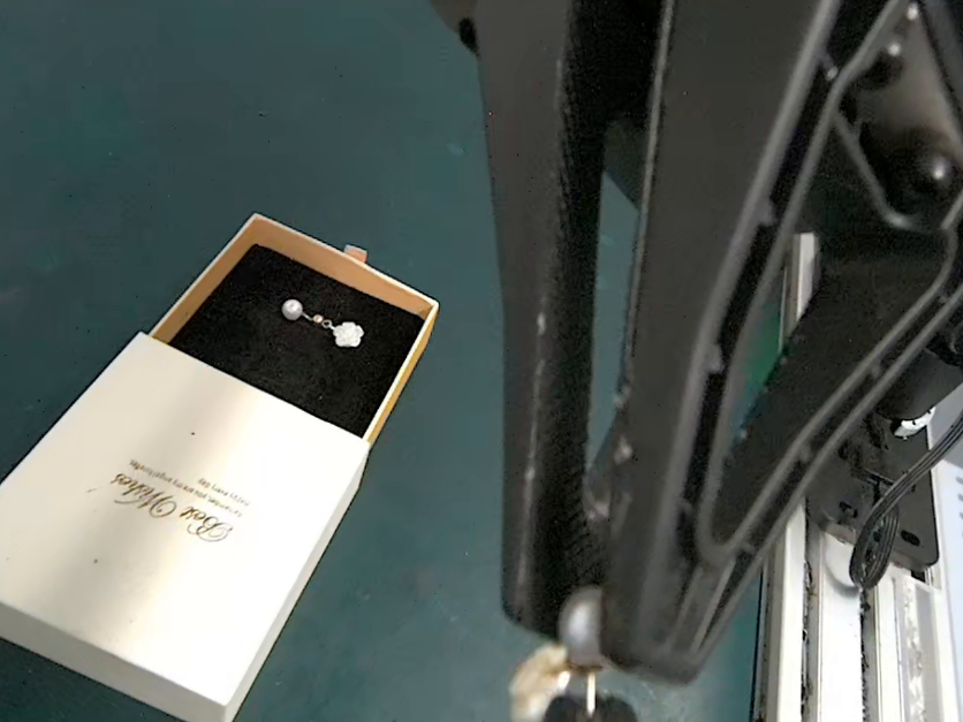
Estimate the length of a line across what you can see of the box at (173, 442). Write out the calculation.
Actual span ~ 9.2 cm
Opposite edges: (83, 394), (336, 530)
Span in pixels = sqrt((336 - 83)**2 + (530 - 394)**2) = 287 px
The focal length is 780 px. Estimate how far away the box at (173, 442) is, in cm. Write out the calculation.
Depth = focal length * actual span / span in pixels = 780 * 9.2 / 287 = 25.0 cm
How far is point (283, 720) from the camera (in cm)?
25.2
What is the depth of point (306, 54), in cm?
44.4
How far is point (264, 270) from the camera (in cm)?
32.8
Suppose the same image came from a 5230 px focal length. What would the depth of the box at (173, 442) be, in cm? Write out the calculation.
Depth = focal length * actual span / span in pixels = 5230 * 9.2 / 287 = 167.7 cm
